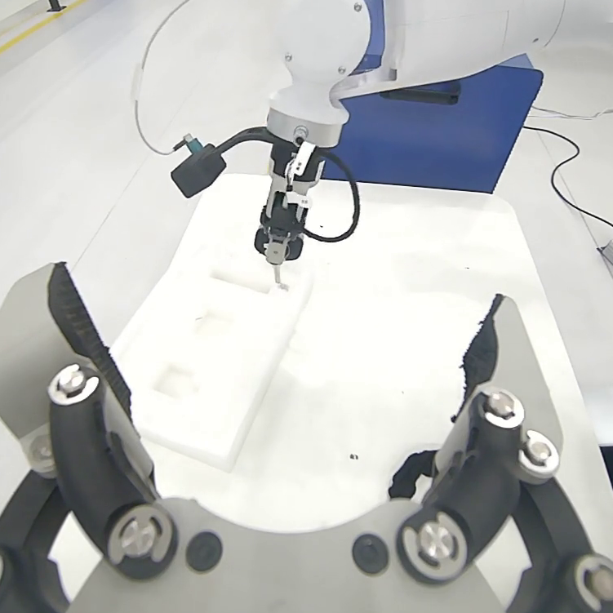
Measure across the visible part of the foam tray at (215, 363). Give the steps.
Actual size ≈ 20.8 cm
Edges: (156, 285), (287, 346)
Apparent size = √((287 − 156)² + (346 − 285)²) = 145 px
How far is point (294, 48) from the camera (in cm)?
30.6
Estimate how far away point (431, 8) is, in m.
0.289
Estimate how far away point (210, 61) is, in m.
2.696
